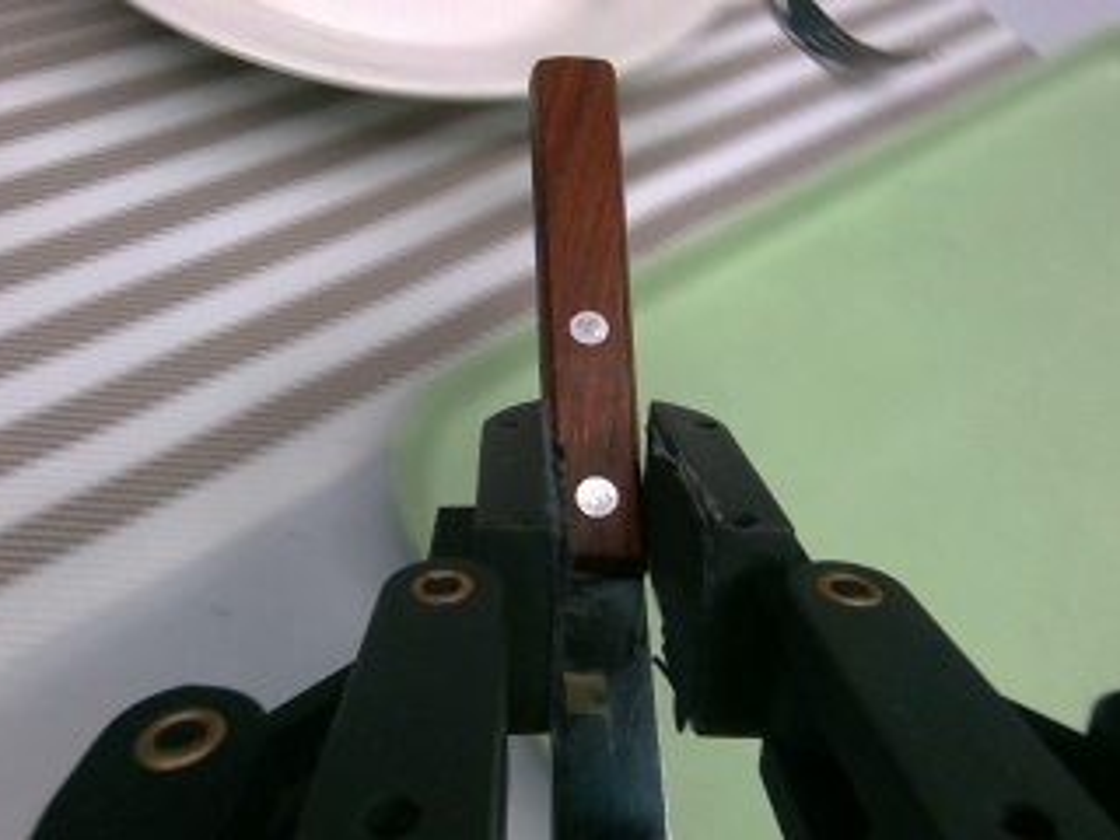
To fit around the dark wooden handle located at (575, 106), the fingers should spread 12mm.
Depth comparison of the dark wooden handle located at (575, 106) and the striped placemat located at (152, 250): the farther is the striped placemat.
